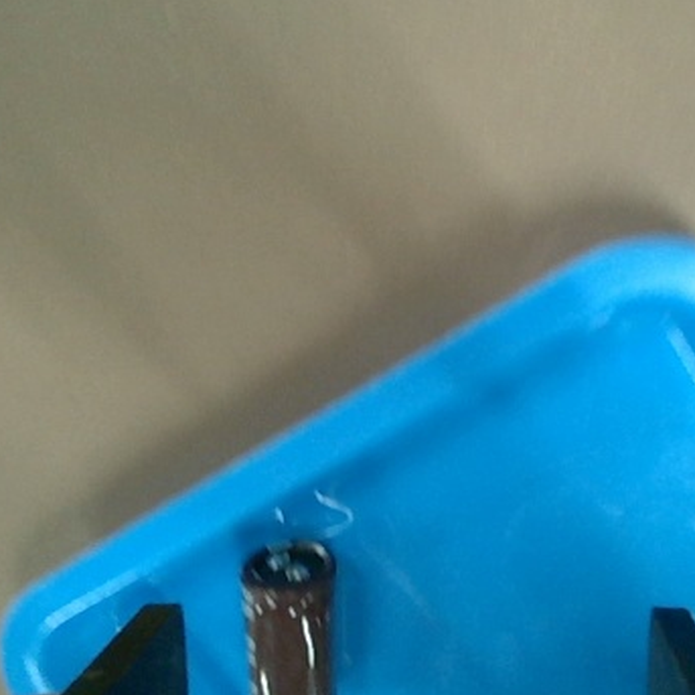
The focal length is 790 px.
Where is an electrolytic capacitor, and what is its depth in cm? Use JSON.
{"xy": [288, 643], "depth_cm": 23.8}
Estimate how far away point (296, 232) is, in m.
0.229
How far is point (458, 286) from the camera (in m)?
0.229
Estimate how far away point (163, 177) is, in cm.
22.8
